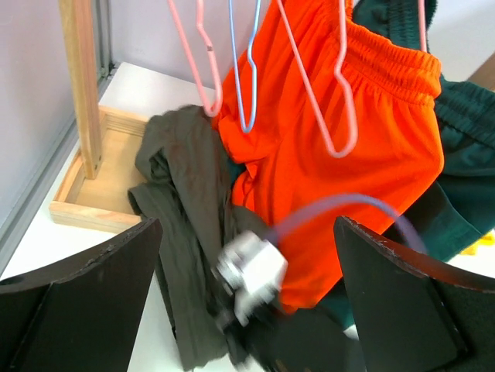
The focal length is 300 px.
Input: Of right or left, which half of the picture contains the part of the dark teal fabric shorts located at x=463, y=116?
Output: right
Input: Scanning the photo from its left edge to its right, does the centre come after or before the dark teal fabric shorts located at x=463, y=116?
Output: before
